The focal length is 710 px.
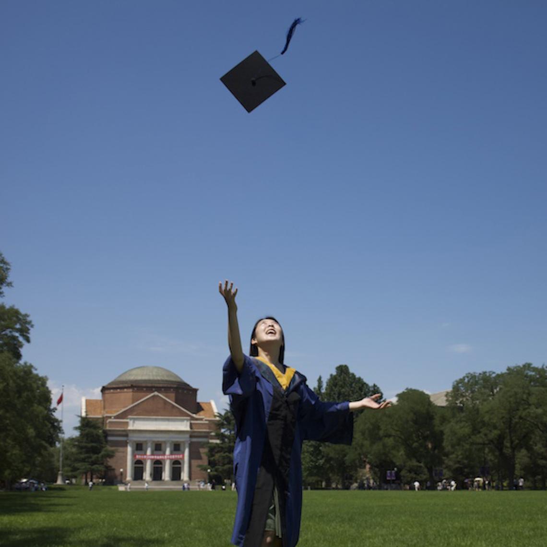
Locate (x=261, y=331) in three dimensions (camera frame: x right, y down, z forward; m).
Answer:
(-0.08, 0.41, 5.12)

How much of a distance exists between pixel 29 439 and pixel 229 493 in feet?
67.3

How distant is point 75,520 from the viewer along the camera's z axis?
1798 cm

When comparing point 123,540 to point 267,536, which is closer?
point 267,536

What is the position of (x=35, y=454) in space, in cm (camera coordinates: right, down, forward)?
(-1600, 1216, 4809)

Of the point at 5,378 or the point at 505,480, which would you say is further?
the point at 505,480

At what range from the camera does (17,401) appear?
1253 inches

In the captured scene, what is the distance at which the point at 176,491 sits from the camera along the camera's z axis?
72.1 meters

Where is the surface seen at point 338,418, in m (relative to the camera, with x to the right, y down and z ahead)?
(0.47, 1.06, 5.21)

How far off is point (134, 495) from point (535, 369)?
33.9 metres

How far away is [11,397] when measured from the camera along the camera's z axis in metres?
30.0

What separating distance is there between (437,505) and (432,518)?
302 inches

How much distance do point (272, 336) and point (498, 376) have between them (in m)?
60.7

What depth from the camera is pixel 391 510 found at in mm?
21469

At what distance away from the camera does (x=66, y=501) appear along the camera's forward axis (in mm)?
33062

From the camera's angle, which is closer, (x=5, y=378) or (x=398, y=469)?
(x=5, y=378)

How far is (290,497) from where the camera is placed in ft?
15.2

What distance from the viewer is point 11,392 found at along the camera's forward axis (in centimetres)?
2969

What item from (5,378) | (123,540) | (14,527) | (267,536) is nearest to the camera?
(267,536)

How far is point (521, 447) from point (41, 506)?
46.3 meters

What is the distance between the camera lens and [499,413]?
5619 centimetres

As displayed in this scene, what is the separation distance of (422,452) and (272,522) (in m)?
64.3

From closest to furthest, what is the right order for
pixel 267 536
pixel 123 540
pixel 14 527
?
pixel 267 536 → pixel 123 540 → pixel 14 527
